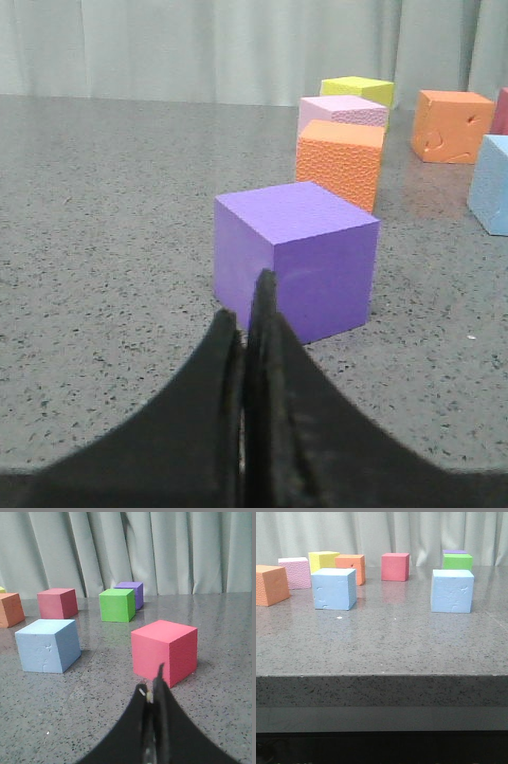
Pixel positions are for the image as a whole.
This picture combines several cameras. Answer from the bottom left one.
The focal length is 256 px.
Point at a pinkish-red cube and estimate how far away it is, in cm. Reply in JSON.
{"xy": [164, 651], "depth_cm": 29.1}
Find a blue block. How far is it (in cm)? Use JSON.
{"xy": [48, 645], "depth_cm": 34.5}
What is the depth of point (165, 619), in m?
0.548
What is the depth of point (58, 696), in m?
0.306
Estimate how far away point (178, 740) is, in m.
0.071
